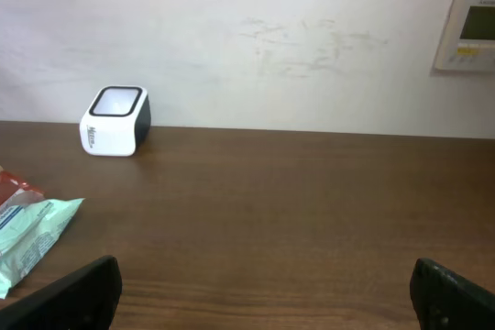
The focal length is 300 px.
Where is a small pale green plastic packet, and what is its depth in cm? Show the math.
Location: (21, 236)
Endpoints: (0, 217), (41, 256)
Size in the image = √((41 − 0)² + (256 − 217)²) = 57 px
Physical size ≈ 5.4 cm
Depth = focal length × physical size / size in the image = 300 × 5.4 / 57 = 28.4 cm
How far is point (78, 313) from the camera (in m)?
0.07
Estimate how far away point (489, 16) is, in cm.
53.1
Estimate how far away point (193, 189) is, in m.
0.43
